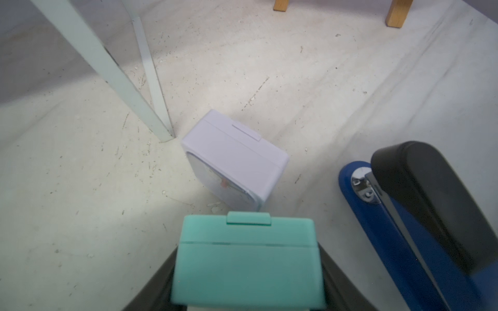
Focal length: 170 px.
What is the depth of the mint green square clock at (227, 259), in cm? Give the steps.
Actual size ≈ 5.6 cm
Endpoints: (176, 258), (320, 262)
Size in the image = √((320 − 176)² + (262 − 258)²) = 144 px
Distance = focal length × actual size / size in the image = 170 × 5.6 / 144 = 6.6 cm
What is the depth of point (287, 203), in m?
0.147
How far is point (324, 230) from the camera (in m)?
0.139
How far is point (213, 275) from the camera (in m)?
0.065
